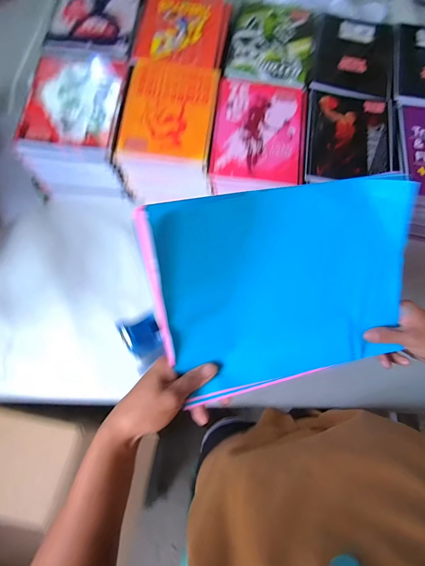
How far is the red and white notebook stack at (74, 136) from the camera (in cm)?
56.0
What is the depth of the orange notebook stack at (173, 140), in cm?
56.5
